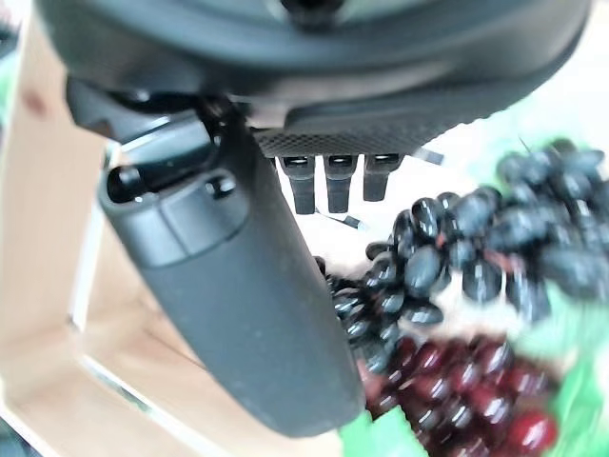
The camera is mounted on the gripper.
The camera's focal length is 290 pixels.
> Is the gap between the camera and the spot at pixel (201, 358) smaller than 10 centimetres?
Yes.
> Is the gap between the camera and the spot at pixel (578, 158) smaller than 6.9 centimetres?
No.
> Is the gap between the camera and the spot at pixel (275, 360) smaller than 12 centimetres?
Yes.
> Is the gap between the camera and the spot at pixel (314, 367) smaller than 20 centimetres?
Yes.
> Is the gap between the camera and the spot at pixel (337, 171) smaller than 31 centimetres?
Yes.
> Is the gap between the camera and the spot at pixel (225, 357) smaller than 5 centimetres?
No.
